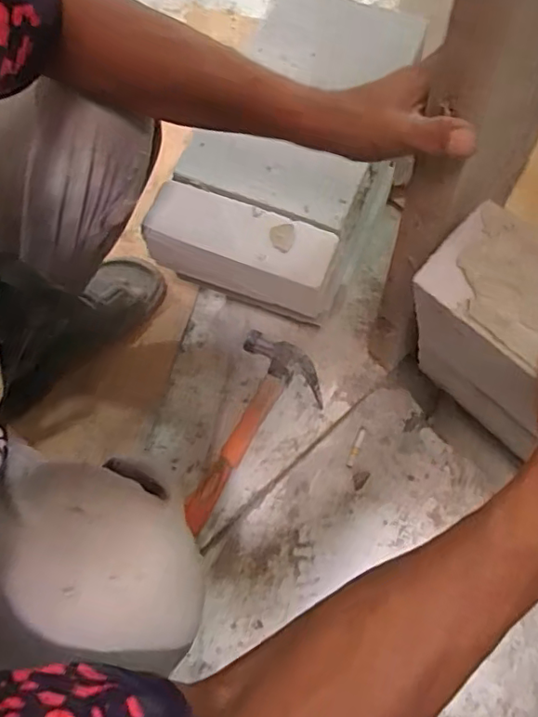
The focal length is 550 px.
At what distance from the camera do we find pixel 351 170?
1.859 ft

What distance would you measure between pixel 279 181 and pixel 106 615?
429 millimetres

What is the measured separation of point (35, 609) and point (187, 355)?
46.8cm

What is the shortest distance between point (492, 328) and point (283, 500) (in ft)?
1.373

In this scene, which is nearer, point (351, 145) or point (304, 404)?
point (351, 145)

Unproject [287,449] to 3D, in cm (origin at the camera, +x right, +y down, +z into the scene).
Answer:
(2.6, 10.7, 70.2)

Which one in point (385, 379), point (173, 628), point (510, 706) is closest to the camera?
point (173, 628)

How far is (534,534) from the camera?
27.3cm

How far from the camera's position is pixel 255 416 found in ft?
2.286

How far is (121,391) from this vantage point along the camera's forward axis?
2.438 ft

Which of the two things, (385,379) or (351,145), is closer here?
(351,145)

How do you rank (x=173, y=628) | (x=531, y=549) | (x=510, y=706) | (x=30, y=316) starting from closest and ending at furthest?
(x=531, y=549) < (x=173, y=628) < (x=30, y=316) < (x=510, y=706)

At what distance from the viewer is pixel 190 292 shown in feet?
2.601

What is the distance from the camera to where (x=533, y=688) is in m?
0.588

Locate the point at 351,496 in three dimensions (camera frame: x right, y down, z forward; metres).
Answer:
(0.102, 0.159, 0.676)

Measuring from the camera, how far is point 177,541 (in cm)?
33.2

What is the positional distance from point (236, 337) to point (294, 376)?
98mm

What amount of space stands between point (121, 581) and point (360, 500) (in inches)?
16.23

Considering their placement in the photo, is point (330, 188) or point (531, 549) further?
point (330, 188)

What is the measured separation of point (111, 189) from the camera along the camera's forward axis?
1.602ft

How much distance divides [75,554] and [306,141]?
29.3cm

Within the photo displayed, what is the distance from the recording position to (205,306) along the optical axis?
2.554ft

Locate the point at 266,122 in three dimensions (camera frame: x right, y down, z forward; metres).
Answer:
(-0.001, -0.168, 0.372)
